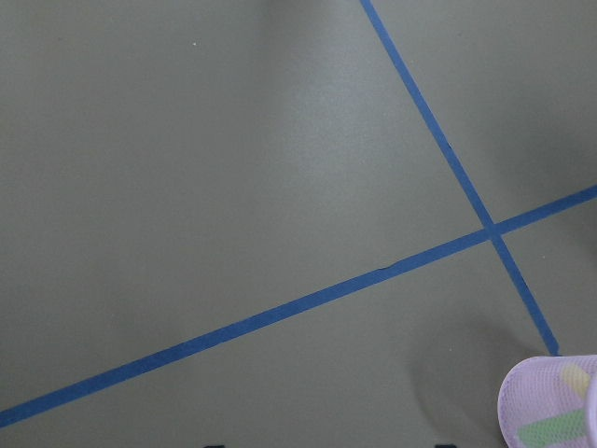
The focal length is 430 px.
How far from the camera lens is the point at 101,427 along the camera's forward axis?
0.285 m

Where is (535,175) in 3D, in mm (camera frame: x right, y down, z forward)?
(208, -45, 379)

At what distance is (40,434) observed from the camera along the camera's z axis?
28.0cm

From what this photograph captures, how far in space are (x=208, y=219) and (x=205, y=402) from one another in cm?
13.2

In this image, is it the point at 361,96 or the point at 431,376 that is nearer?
the point at 431,376

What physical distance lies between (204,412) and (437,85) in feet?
1.100

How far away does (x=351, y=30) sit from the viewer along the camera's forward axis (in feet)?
1.335

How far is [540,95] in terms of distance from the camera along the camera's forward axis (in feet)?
1.333

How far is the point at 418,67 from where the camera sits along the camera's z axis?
40.2cm

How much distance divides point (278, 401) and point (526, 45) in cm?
40.1

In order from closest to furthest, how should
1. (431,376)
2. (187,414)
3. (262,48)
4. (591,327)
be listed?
(187,414), (431,376), (591,327), (262,48)

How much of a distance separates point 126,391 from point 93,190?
0.151 m

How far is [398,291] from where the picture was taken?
13.17 inches

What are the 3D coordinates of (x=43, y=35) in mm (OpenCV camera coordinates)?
(-220, -165, 372)

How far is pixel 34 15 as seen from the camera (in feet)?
1.236

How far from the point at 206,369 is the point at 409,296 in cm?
16.0

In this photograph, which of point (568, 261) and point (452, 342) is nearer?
point (452, 342)

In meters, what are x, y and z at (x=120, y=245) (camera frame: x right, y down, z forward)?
(-0.133, 0.014, 0.323)

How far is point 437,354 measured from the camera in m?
0.322

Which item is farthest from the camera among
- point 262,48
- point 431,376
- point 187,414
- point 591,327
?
point 262,48

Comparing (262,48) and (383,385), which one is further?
(262,48)

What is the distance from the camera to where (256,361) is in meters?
0.308

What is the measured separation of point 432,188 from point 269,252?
149 millimetres
